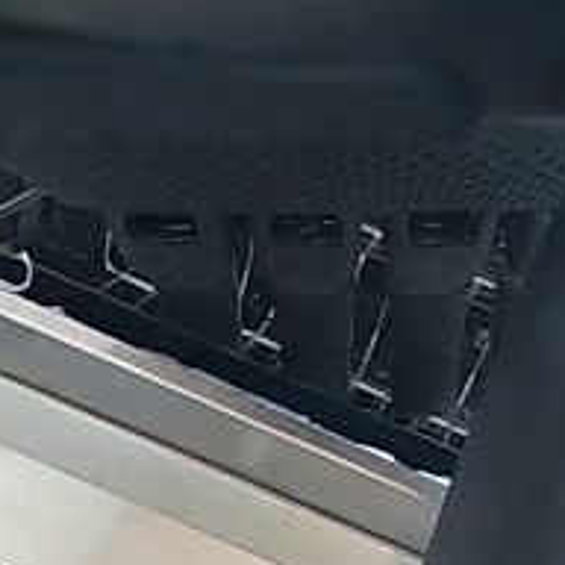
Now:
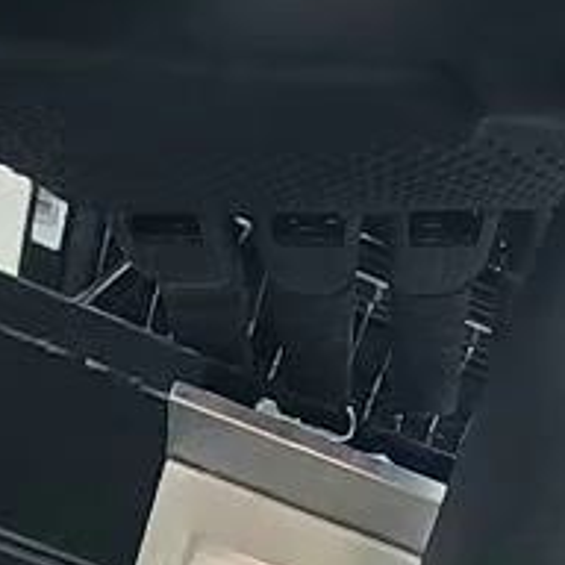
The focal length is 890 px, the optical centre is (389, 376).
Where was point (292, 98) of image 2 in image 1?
on the gripper
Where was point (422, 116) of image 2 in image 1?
on the gripper
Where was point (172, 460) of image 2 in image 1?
out of view
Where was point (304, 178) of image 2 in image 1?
on the gripper
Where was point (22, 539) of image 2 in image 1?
out of view
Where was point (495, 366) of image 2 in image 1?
on the gripper
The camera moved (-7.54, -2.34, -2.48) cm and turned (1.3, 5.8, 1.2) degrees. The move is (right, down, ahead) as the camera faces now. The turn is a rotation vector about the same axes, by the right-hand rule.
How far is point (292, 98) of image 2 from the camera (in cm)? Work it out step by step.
In image 1: it moves with the camera, so can't triangulate
Depth by eye ≈ 6.3 cm
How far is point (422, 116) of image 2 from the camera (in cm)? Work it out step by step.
In image 1: it moves with the camera, so can't triangulate
Depth by eye ≈ 6.4 cm
